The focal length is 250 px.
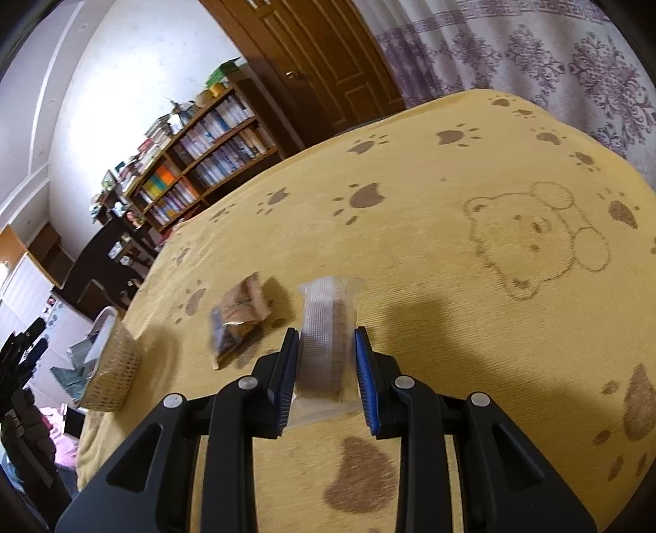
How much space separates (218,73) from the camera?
3.576 feet

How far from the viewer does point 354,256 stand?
0.664ft

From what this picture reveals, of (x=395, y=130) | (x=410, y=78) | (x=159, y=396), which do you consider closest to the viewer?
(x=159, y=396)

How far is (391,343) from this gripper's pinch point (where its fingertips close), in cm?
3.9

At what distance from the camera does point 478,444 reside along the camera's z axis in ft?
0.155

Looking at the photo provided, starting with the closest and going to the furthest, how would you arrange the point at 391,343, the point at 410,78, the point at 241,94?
1. the point at 391,343
2. the point at 410,78
3. the point at 241,94

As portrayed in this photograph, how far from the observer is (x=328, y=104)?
55.14 inches

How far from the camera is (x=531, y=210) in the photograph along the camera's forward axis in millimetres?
137

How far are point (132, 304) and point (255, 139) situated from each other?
140.7 cm

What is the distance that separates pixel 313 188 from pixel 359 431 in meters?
0.286

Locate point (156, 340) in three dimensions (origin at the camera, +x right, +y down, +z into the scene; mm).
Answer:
(-239, 100, 287)

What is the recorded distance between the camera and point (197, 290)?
0.309m

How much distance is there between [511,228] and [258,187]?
42.0 cm

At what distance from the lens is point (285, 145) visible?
1516 mm

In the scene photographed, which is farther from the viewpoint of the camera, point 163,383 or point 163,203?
point 163,203

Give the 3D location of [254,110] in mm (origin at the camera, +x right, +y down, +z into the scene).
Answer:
(-449, -990, 1299)

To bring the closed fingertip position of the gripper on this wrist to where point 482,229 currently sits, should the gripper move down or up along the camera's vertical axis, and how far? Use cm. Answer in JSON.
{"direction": "up", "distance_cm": 6.5}

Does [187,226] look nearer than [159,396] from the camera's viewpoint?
No

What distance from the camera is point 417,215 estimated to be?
0.196 metres

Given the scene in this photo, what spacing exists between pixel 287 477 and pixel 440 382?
0.341 feet

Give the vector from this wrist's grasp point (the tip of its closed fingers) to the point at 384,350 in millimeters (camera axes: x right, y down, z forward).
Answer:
(33, 10, 10)

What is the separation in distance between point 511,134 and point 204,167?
6.460 ft

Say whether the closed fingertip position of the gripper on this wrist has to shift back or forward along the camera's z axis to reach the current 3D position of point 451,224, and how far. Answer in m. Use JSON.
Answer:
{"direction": "forward", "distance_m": 0.043}

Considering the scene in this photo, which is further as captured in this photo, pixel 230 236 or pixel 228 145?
pixel 228 145

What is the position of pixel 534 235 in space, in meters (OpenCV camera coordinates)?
(0.140, -0.023, 0.126)

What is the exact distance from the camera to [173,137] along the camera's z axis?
4.603 ft
